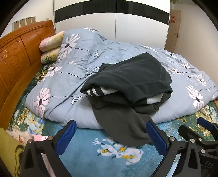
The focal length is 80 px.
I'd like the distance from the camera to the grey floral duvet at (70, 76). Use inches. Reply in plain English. In this image, the depth of the grey floral duvet at (70, 76) is roughly 16.3 inches.
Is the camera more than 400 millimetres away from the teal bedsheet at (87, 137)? No.
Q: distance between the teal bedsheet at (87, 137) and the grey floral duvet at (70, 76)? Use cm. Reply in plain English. The grey floral duvet at (70, 76) lies at a distance from the teal bedsheet at (87, 137) of about 32.1 centimetres.
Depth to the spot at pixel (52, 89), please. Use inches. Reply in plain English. Relative to the camera, the spot at pixel (52, 89) sits at a depth of 13.8 inches.
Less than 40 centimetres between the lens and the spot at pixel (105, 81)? Yes.
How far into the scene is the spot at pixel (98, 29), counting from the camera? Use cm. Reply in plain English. The spot at pixel (98, 29) is at a depth of 103.9 centimetres.
